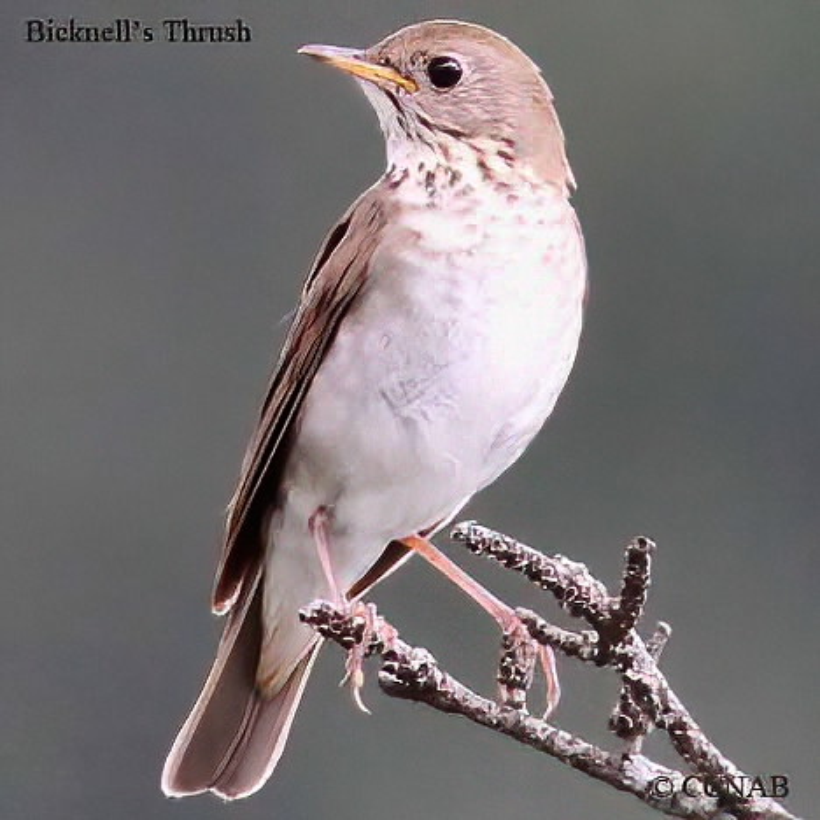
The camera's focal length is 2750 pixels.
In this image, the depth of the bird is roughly 54 centimetres.
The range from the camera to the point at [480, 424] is 54 centimetres.
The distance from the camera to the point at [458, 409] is 54 centimetres.
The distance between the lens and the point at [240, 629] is 59 centimetres.
